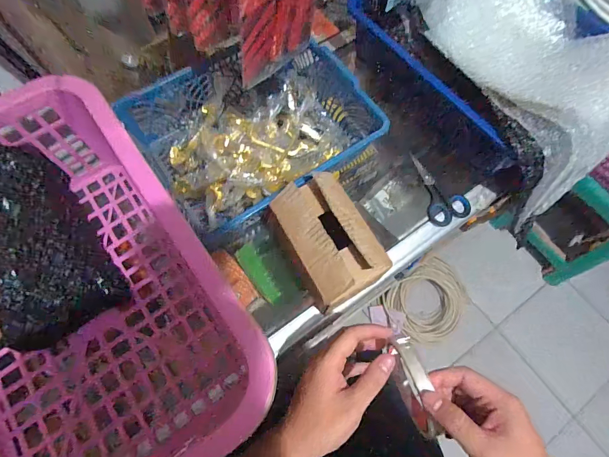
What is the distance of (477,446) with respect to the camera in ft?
0.821

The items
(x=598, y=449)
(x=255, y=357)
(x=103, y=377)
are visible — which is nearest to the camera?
(x=255, y=357)

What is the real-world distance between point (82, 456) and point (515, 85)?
0.663 meters

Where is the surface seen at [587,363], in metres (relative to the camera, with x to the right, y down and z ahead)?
(1.135, 0.541, 1.381)

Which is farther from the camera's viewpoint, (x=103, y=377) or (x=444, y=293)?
(x=444, y=293)

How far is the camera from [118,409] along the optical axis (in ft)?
1.256

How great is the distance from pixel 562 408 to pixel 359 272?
147.9 cm

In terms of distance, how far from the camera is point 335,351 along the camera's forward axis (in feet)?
1.010

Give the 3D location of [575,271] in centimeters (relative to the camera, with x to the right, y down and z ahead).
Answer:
(105.6, 16.6, 134.2)

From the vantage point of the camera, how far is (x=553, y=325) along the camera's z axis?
1430 mm

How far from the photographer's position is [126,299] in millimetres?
419

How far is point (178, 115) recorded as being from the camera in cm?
48.5

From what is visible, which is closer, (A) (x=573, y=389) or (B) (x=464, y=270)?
(A) (x=573, y=389)

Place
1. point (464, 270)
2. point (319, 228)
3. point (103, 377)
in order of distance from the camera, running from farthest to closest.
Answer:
point (464, 270)
point (103, 377)
point (319, 228)

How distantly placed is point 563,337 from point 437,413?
4.997ft

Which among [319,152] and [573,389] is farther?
[573,389]

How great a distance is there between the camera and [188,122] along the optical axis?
496 millimetres

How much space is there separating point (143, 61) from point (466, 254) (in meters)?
1.656

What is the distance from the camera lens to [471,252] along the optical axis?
176.1 cm

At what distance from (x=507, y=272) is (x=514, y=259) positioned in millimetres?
74

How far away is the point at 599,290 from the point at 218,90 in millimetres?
1679

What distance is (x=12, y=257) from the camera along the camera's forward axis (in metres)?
0.347

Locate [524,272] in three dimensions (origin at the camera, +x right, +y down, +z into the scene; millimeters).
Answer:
(1000, 198, 1563)
